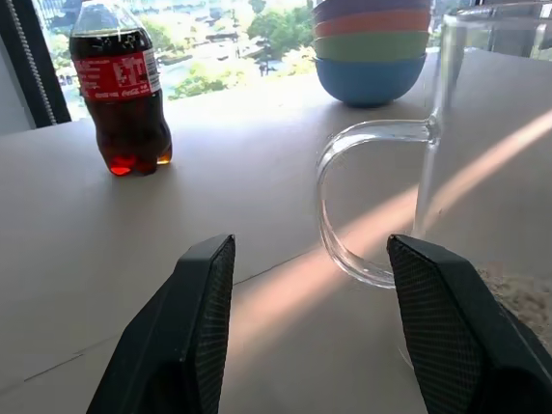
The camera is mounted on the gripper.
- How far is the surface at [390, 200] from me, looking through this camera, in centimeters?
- roughly 23.4 cm
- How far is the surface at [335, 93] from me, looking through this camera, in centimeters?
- roughly 41.9 cm
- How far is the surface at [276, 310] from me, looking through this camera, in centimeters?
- roughly 16.4 cm
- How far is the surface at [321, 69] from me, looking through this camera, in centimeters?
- roughly 42.4 cm
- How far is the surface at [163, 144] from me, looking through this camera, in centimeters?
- roughly 29.0 cm
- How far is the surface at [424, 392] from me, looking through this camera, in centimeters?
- roughly 7.7 cm
